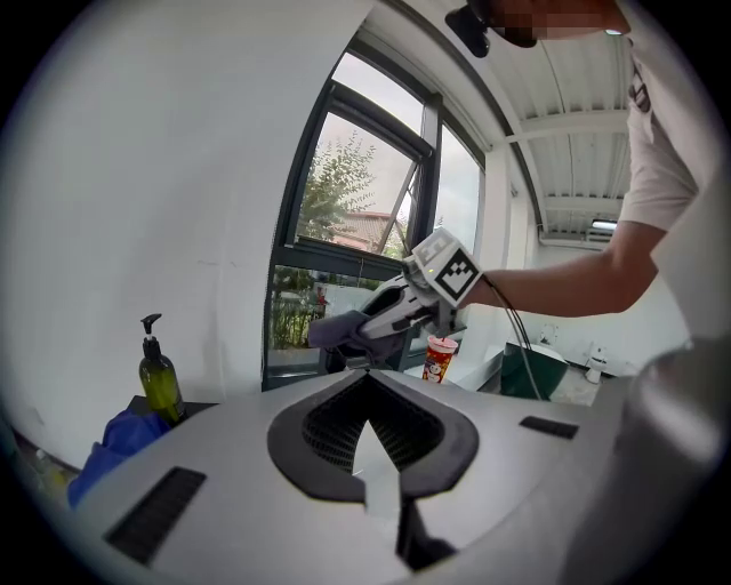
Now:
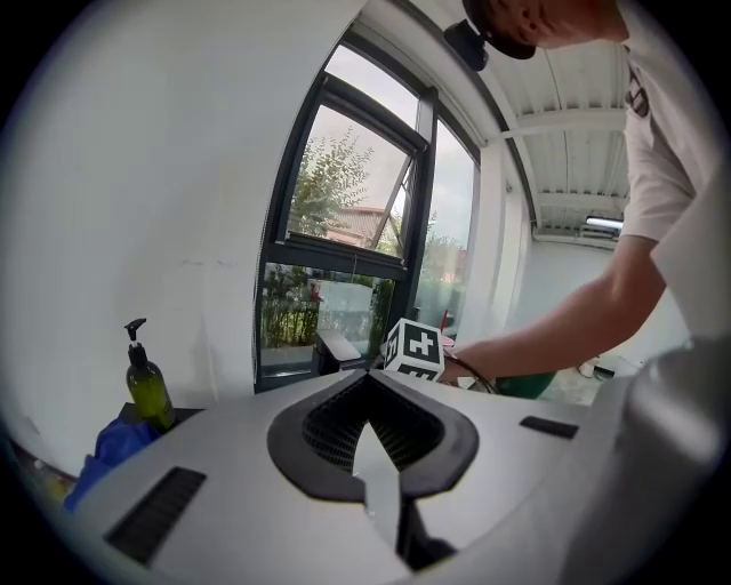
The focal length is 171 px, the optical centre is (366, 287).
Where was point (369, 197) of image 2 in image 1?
[375, 202]
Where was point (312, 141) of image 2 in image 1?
[319, 146]
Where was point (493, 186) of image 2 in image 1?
[499, 191]
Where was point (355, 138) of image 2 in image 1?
[360, 142]
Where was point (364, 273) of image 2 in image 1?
[370, 277]
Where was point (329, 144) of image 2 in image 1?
[335, 149]
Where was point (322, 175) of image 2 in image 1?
[329, 180]
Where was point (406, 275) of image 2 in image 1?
hidden
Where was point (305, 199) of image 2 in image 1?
[312, 204]
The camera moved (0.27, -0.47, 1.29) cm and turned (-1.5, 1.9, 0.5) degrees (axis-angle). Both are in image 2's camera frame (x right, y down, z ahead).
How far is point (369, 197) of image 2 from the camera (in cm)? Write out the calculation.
Match in image 1: (375, 202)
Lens distortion: small
Without the rotation = (375, 202) rotated by (1.5, -1.9, -0.5) degrees = (369, 196)
Shift in y = 196 - 197 = -1 px, too small to triangulate
Depth by eye ≈ 83.9 cm
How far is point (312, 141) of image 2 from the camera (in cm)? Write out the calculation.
Match in image 1: (319, 146)
Lens distortion: too large to triangulate
Depth by eye ≈ 61.7 cm
